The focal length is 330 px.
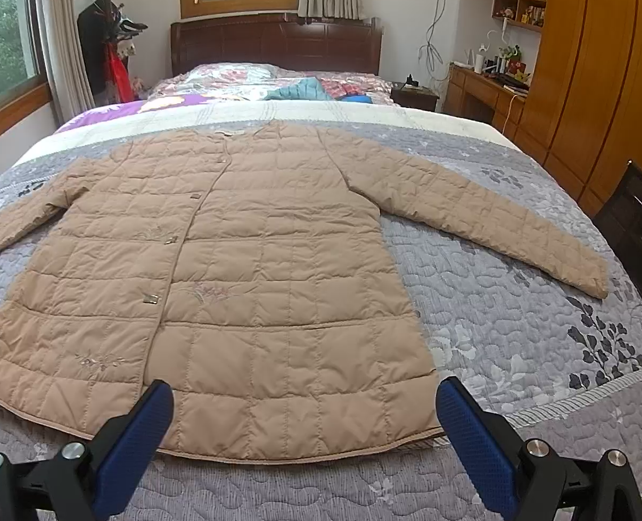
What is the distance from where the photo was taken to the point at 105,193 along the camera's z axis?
411 millimetres

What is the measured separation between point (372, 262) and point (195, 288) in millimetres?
179

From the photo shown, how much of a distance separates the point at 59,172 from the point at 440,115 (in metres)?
0.959

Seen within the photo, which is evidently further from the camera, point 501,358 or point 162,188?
point 162,188

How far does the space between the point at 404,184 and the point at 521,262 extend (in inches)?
7.99

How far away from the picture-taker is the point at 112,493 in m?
0.055

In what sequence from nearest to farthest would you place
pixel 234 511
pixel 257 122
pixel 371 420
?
pixel 234 511
pixel 371 420
pixel 257 122

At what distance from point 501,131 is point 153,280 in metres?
2.657

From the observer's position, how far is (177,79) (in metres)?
2.128

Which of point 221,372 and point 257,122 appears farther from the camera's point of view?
point 257,122

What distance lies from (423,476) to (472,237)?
11.97 inches

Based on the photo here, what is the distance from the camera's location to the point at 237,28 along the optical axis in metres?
2.225

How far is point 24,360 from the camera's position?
198 mm

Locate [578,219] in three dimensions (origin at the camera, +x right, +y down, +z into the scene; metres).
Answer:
(0.510, -0.095, 0.497)

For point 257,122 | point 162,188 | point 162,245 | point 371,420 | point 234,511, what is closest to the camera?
point 234,511

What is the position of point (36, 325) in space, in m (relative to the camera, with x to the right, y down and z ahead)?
(-0.278, 0.056, 0.227)

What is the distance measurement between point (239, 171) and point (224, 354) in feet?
1.002

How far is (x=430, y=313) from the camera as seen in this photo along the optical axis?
310 mm

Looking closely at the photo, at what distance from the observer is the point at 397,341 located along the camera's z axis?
0.269 m

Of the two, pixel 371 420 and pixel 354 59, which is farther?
pixel 354 59

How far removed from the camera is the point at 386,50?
2.616 m

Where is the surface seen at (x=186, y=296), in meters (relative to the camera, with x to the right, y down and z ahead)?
(-0.124, 0.032, 0.285)

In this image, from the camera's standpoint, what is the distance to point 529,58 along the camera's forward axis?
2.303 metres
